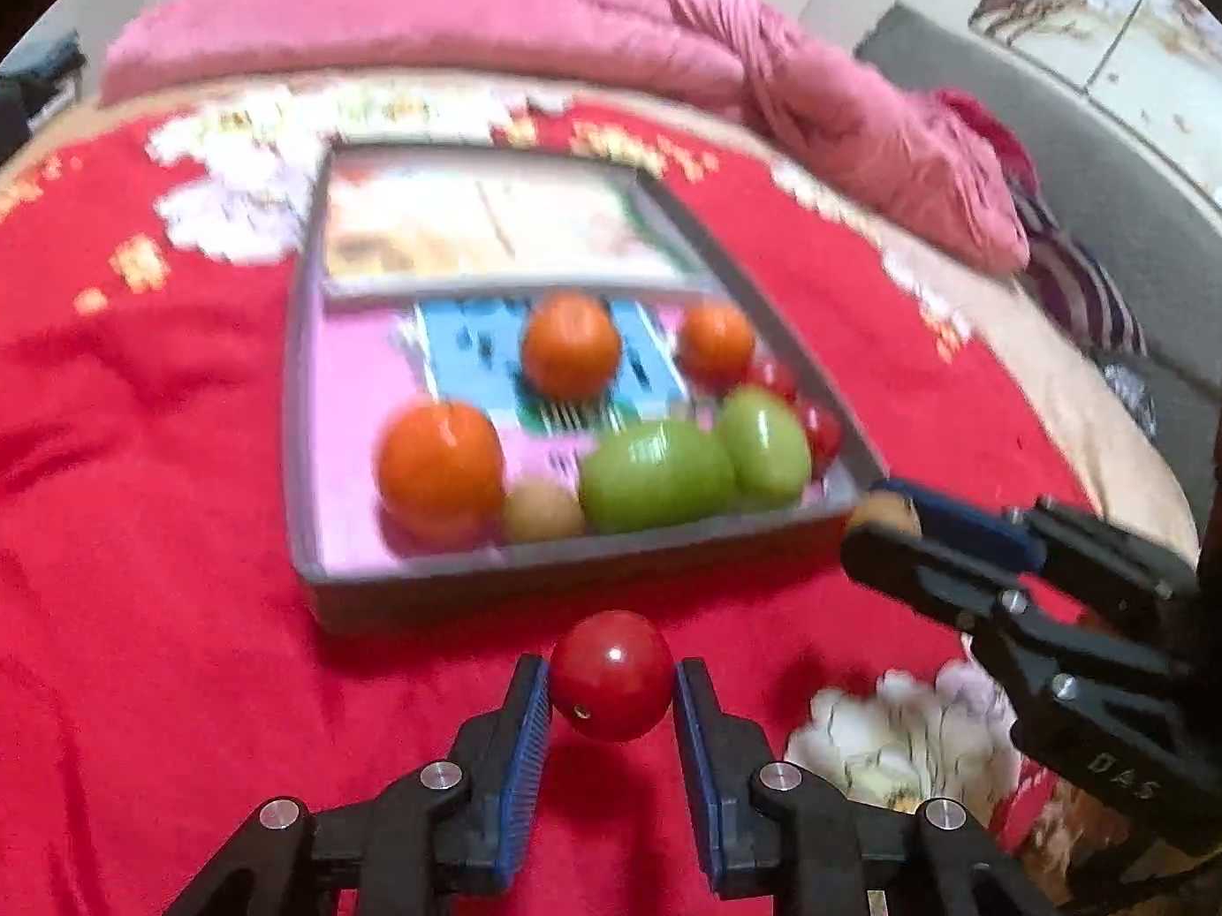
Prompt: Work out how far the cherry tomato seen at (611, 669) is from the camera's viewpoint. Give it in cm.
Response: ~11.1 centimetres

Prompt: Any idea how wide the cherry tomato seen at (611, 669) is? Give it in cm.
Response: ~2.7 centimetres

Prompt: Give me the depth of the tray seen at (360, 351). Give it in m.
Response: ~0.197 metres

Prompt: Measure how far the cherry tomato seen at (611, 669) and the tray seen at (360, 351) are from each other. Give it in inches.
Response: ~6.6 inches

